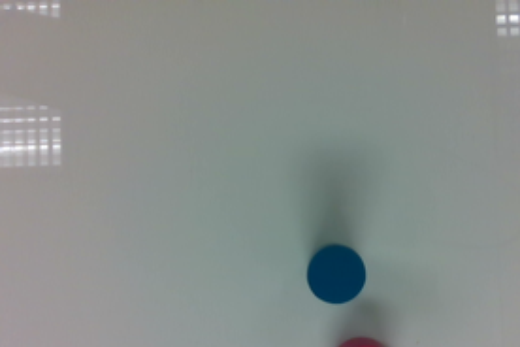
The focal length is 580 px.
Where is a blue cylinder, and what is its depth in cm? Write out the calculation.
Position in the image: (338, 274)
Opposite edges: (336, 244), (336, 302)
Apparent span = 302 − 244 = 58 px
Real span ≈ 2.9 cm
Depth = focal length × real span ÷ apparent span = 580 × 2.9 ÷ 58 = 29.0 cm
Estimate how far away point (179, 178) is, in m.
0.339
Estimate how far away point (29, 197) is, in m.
0.341
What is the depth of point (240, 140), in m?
0.339
